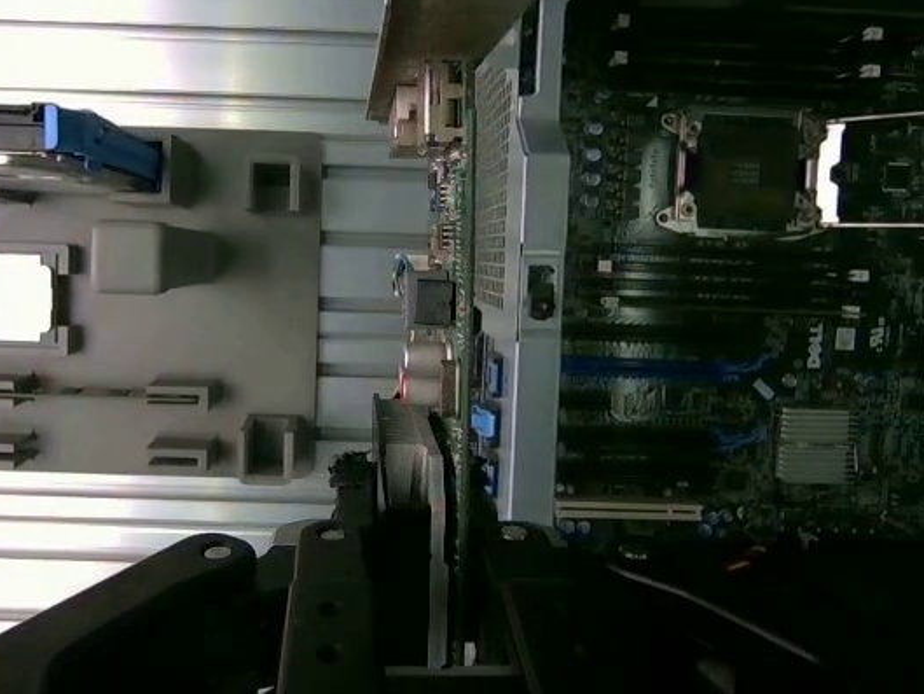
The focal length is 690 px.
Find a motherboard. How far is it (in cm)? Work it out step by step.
Position in the image: (746, 313)
Endpoints: (742, 535), (746, 14)
Size in the image = sqrt((746 - 742)^2 + (535 - 14)^2) = 521 px
True size: about 30.6 cm
Distance from the camera = focal length * true size / size in the image = 690 * 30.6 / 521 = 40.5 cm
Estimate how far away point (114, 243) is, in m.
0.269
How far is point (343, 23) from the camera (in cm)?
40.7
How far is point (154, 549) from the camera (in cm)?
42.2
